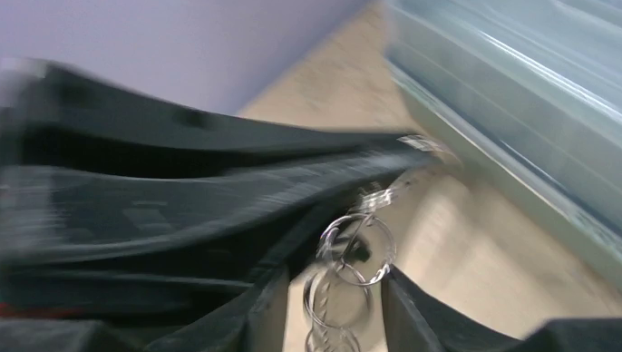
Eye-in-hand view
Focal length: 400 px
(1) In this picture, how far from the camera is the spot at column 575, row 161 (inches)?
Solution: 12.1 inches
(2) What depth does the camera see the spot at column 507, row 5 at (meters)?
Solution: 0.341 meters
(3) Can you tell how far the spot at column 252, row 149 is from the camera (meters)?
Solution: 0.124 meters
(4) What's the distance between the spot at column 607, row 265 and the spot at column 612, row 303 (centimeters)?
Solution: 5.8 centimeters
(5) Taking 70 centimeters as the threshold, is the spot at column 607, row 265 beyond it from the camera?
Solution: no
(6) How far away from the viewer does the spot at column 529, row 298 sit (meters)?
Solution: 0.398 meters
